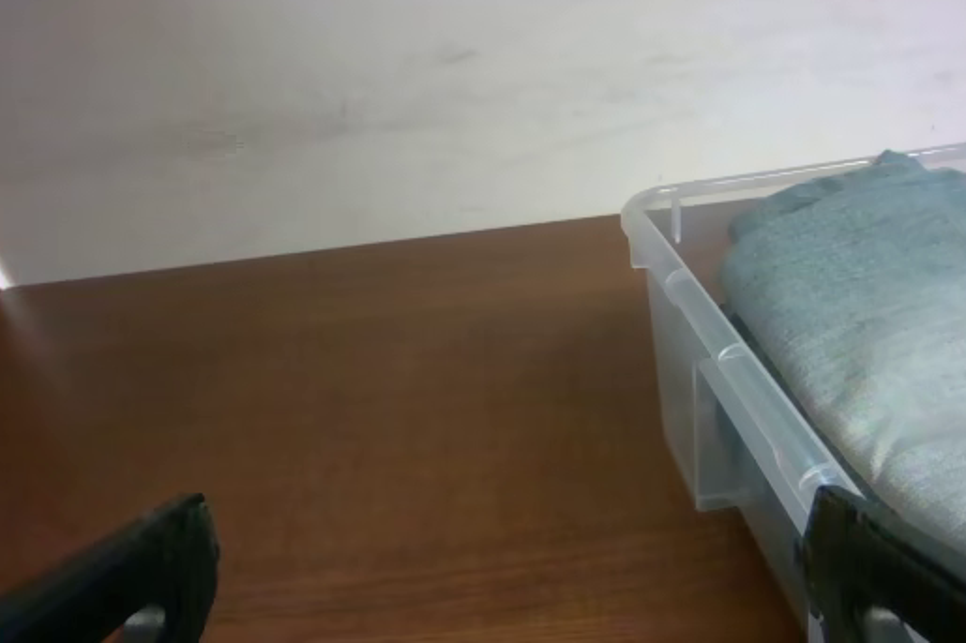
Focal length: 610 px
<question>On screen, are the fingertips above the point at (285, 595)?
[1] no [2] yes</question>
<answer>[2]</answer>
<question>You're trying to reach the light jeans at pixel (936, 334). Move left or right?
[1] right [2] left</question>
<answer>[1]</answer>
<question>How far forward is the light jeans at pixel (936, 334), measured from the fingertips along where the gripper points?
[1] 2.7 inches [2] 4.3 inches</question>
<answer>[2]</answer>
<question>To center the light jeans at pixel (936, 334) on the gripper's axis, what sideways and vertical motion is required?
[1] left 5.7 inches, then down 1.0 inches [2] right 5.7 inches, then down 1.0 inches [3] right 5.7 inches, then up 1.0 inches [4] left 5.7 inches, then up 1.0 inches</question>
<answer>[2]</answer>
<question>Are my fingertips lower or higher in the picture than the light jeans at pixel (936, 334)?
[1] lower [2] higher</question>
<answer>[1]</answer>
